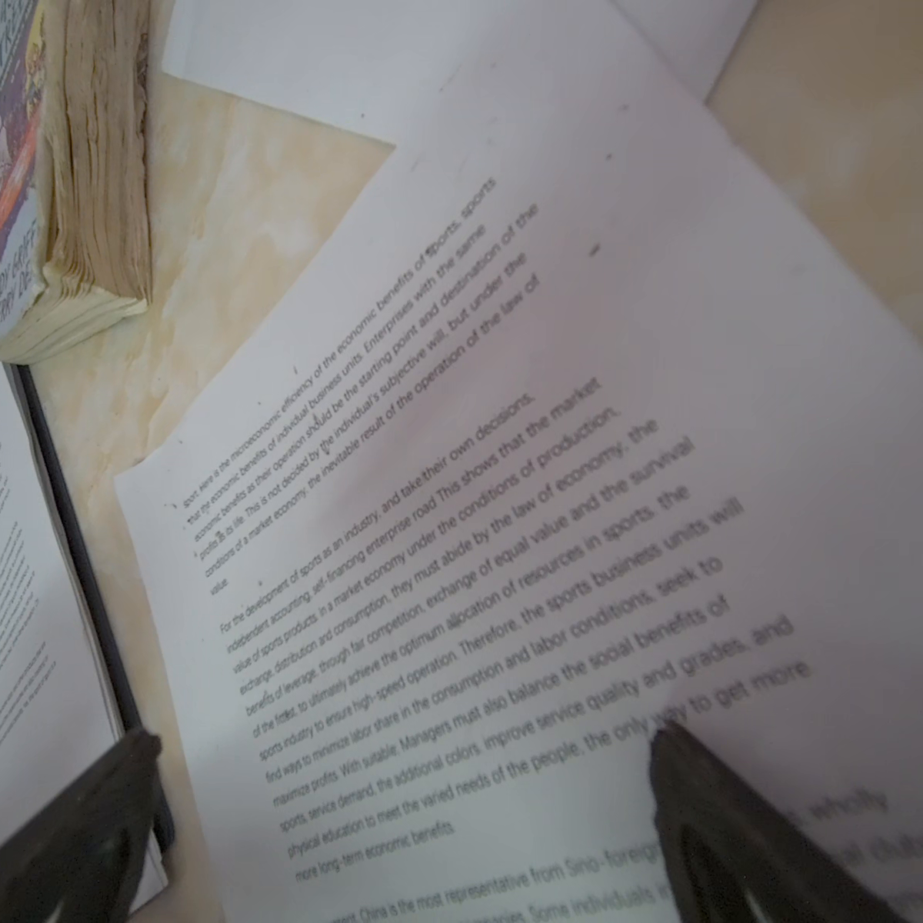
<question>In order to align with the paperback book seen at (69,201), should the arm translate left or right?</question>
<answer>Left</answer>
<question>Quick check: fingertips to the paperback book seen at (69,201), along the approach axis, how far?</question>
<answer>0.144m</answer>
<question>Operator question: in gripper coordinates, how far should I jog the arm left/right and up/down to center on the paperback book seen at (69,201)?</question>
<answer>Left by 0.116m, then up by 0.082m</answer>
